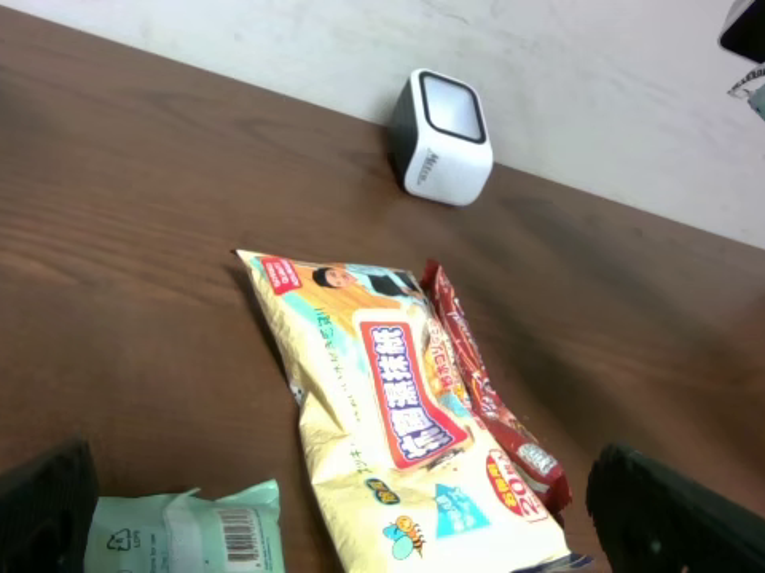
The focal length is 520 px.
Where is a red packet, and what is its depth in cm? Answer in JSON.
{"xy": [539, 468], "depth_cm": 27.6}
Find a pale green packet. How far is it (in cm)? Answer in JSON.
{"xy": [156, 534], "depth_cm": 19.0}
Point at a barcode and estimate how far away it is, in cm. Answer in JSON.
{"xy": [238, 522], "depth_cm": 20.6}
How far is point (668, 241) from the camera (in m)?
0.708
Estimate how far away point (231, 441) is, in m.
0.254
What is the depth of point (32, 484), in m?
0.077
